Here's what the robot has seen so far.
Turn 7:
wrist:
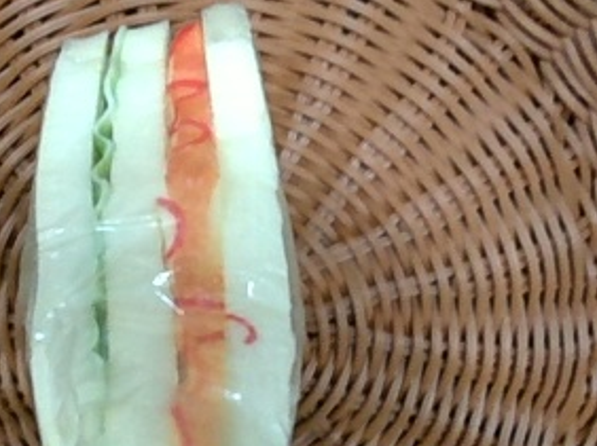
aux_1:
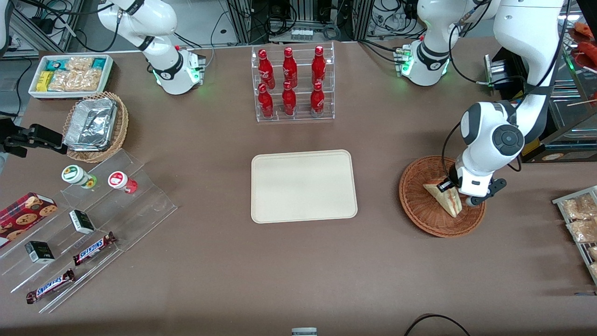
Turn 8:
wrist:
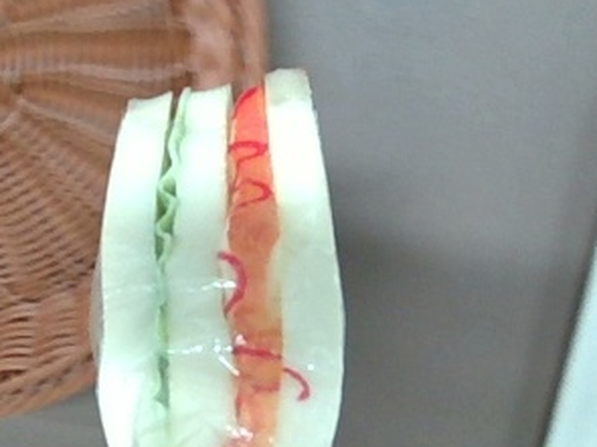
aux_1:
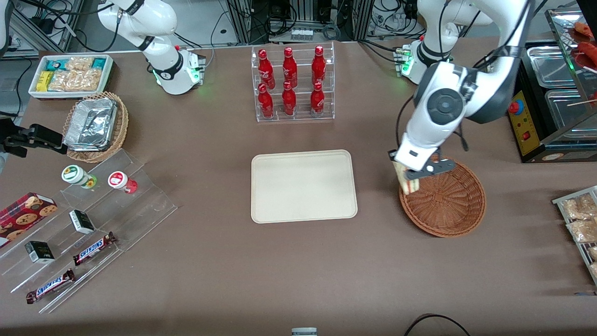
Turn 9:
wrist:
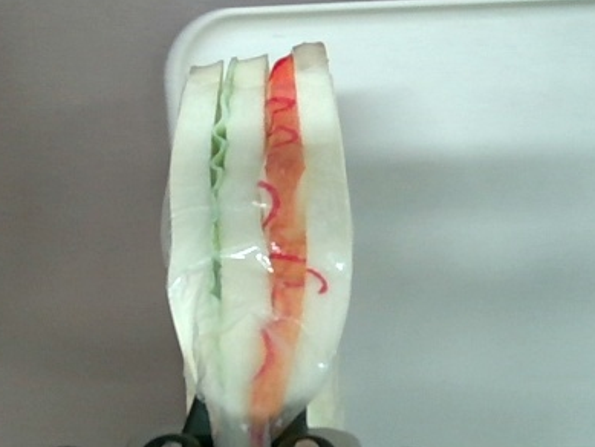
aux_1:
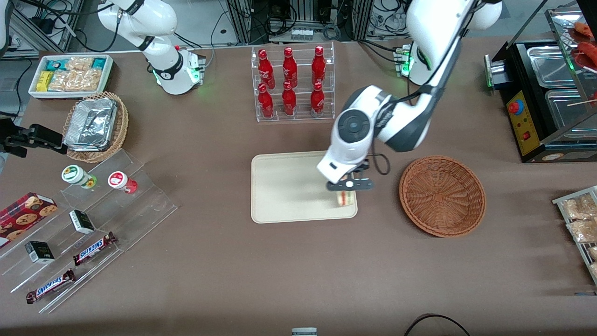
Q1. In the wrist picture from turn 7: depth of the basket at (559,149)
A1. 22.7 centimetres

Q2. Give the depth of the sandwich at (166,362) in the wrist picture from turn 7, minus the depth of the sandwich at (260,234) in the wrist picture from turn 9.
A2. -2.5 centimetres

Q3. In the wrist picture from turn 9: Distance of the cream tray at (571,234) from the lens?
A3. 30.4 centimetres

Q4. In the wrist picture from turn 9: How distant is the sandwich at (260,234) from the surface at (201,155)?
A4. 3.3 centimetres

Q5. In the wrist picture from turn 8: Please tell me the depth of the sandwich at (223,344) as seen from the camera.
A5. 15.1 centimetres

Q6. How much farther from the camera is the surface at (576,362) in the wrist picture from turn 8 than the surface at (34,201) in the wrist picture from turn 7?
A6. 19.2 centimetres

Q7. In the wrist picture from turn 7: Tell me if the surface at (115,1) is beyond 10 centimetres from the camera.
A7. Yes

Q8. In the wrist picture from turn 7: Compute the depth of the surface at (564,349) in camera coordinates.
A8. 23.2 centimetres

